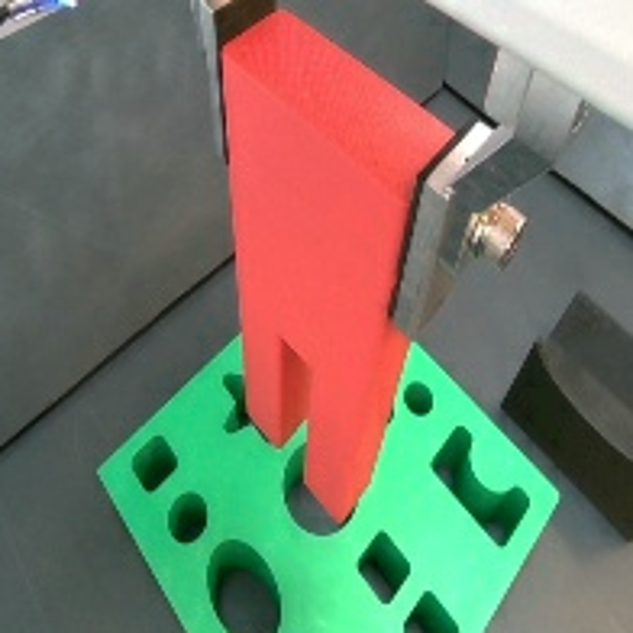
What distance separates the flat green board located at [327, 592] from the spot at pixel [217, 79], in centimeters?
25.7 centimeters
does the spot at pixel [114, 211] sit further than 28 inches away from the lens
No
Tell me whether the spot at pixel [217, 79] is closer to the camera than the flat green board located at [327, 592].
Yes
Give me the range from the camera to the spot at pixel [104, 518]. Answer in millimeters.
381 millimeters
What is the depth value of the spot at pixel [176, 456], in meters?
0.356 meters
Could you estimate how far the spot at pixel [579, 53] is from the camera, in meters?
0.071 meters
